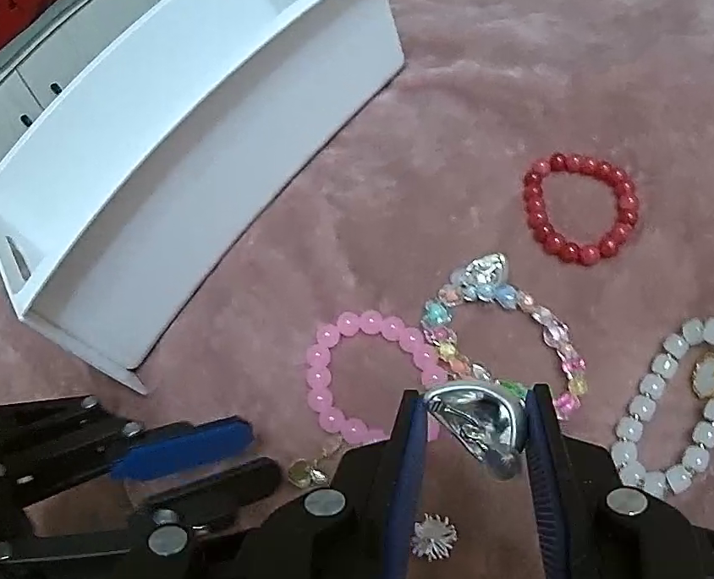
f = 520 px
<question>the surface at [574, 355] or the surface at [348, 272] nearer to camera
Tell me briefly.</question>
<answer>The surface at [574, 355], it seems.</answer>
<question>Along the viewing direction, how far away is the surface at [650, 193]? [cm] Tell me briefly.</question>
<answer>22.6 cm or so.</answer>
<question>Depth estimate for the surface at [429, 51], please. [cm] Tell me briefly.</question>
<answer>Roughly 34.4 cm from the viewpoint.</answer>
